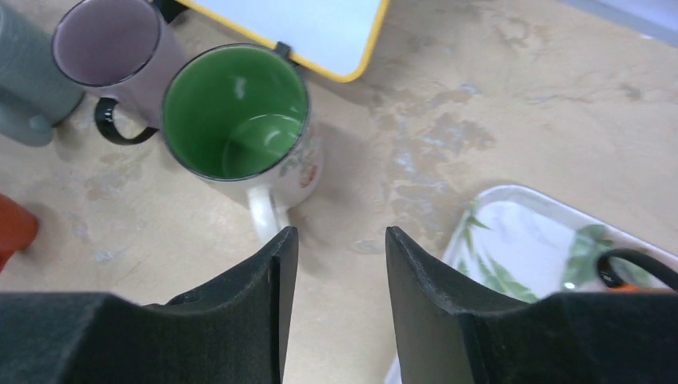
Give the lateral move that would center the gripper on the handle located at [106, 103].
187 millimeters left
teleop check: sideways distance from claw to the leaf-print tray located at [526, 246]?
161 millimeters right
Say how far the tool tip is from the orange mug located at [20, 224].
327 millimeters
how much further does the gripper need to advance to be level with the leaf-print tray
75 millimeters
